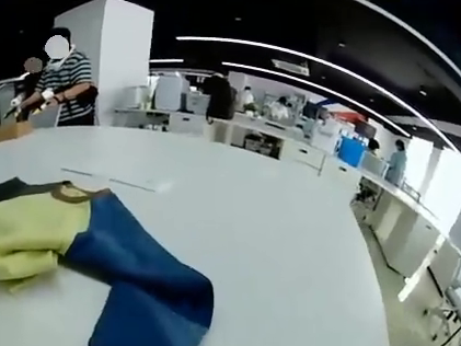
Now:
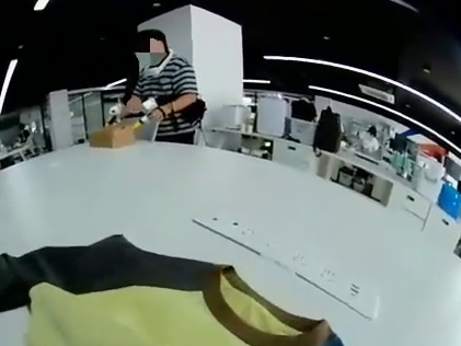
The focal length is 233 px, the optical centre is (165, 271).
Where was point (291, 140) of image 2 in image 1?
[186, 112]
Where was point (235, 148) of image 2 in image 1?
[137, 125]
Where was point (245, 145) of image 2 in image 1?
[151, 121]
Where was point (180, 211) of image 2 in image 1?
[56, 166]
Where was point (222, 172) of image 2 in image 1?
[96, 141]
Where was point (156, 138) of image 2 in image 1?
[57, 124]
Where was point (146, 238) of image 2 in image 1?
[34, 180]
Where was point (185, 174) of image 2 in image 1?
[68, 146]
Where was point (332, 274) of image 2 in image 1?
[138, 177]
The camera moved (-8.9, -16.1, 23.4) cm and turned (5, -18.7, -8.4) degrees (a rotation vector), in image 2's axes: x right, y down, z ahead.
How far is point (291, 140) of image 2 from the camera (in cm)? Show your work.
In image 1: (186, 112)
Lens distortion: too large to triangulate
Depth ≈ 165.9 cm
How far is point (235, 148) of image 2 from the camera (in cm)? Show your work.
In image 1: (137, 125)
Lens distortion: too large to triangulate
Depth ≈ 264.5 cm
